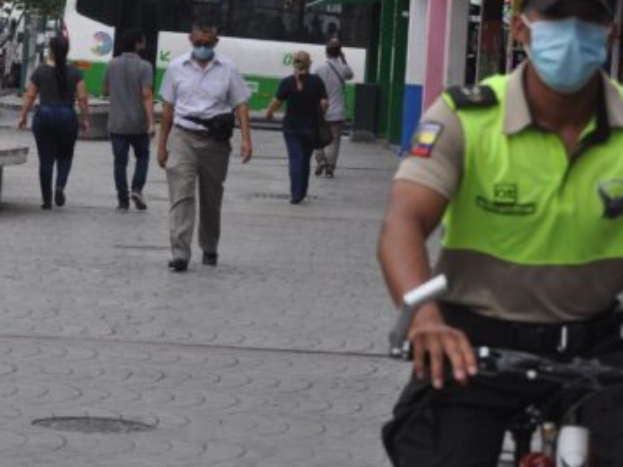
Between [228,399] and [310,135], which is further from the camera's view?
[310,135]

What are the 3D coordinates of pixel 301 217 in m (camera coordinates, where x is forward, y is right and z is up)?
(22.66, -0.09, 0.15)

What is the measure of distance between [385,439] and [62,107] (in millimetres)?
17202

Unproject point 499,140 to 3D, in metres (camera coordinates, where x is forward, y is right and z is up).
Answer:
(4.57, 0.37, 0.18)

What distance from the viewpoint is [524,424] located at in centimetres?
473

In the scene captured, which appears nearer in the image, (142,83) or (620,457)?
(620,457)

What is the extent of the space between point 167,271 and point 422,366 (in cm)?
1204

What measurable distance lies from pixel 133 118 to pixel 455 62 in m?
15.7

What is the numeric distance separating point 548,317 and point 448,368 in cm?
36

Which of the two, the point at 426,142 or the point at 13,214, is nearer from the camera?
the point at 426,142

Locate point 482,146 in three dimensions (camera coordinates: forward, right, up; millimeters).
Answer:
(4571, 334, 172)

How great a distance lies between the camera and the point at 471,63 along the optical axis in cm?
4147

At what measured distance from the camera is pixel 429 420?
459 centimetres

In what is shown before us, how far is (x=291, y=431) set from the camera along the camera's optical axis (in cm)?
976

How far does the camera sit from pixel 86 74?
46.7m

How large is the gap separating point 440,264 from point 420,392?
293 millimetres

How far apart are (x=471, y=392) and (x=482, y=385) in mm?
25

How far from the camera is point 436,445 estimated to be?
4.57 metres

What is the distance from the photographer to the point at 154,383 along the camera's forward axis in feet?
35.8

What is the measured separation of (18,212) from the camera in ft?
70.8

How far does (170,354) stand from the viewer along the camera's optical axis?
11987 mm

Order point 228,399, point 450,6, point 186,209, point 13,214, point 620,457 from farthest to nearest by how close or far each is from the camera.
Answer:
point 450,6
point 13,214
point 186,209
point 228,399
point 620,457

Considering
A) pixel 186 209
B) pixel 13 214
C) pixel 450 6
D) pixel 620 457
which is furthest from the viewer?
pixel 450 6
